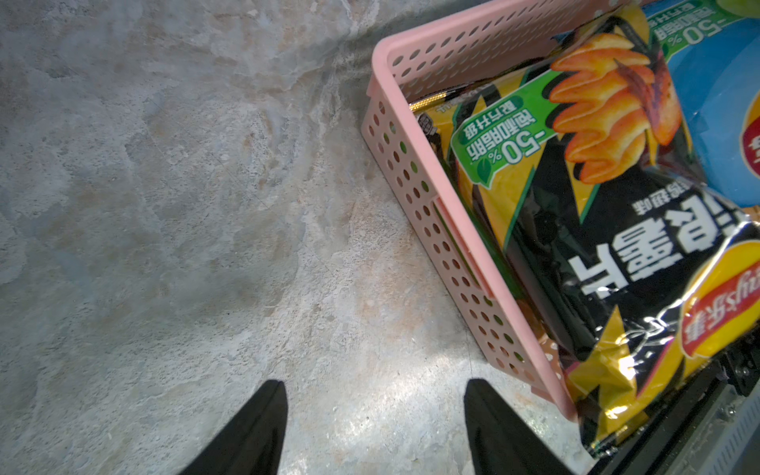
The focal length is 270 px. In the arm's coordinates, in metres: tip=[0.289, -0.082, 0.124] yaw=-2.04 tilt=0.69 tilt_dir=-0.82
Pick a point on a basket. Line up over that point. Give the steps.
Basket: pixel (457, 50)
Going straight down, the gripper lands at: (334, 338)
Offset right in the image: about 0.086 m
Offset up in the image: about 0.210 m
Image right, in the arm's axes = (cos(yaw), sin(yaw)) = (cos(-2.04), sin(-2.04)) = (-0.452, -0.892)
Image up, in the arm's axes = (-sin(yaw), cos(yaw)) = (0.892, -0.452)
Move = offset right * image right + offset up * image up = 0.086 * (-0.452, -0.892) + 0.210 * (0.892, -0.452) = (0.148, -0.172) m
New position = tip + move = (0.289, -0.082) + (0.148, -0.172) = (0.437, -0.254) m
Length of the move = sqrt(0.148^2 + (-0.172)^2) = 0.227 m
Lined up to begin with (within 0.02 m)? 0.227 >= 0.02, so no
